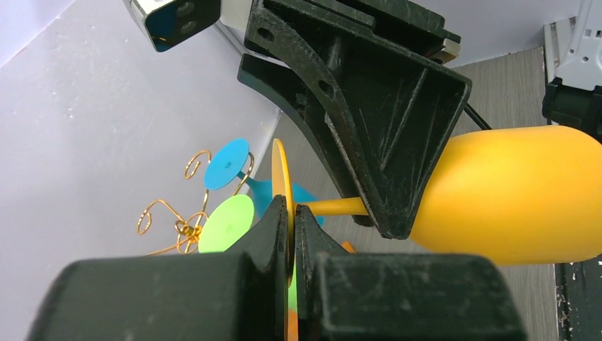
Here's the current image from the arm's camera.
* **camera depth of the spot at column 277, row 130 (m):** 1.005
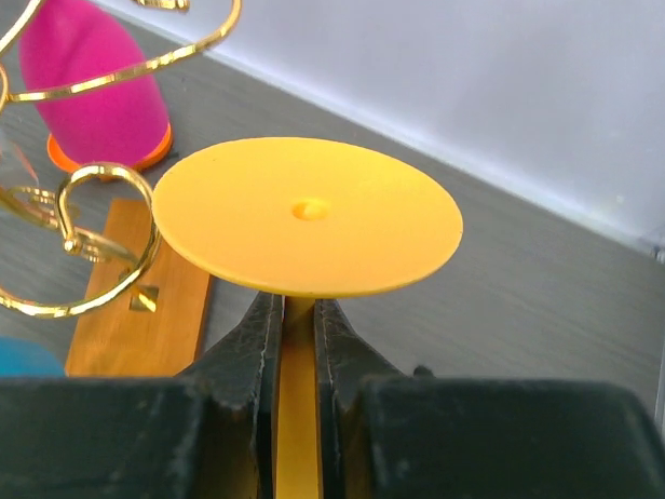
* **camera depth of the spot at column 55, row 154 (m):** 0.523
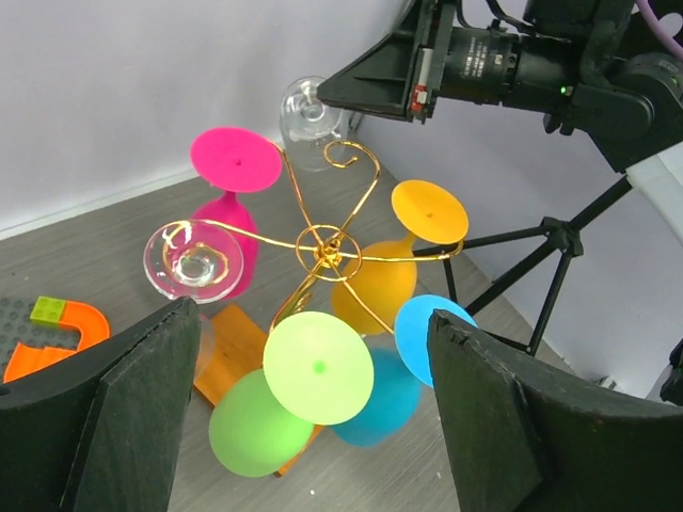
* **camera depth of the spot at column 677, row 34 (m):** 0.444
